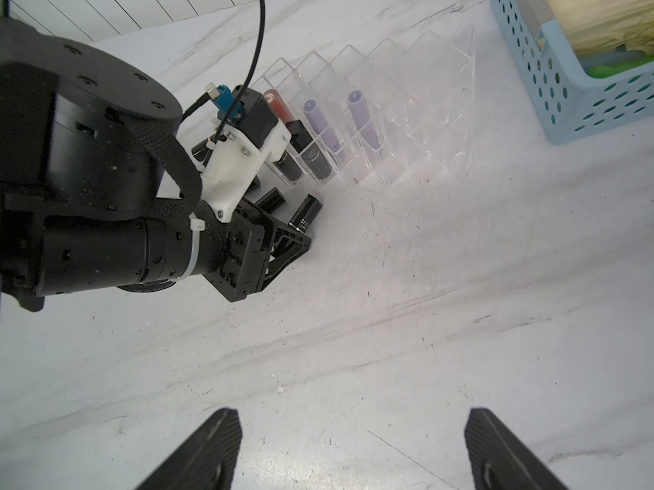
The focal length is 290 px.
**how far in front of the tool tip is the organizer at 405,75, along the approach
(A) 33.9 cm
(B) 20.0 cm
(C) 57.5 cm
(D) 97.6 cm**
A

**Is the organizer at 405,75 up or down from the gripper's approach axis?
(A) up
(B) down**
A

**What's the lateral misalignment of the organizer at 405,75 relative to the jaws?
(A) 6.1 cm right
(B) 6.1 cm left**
A

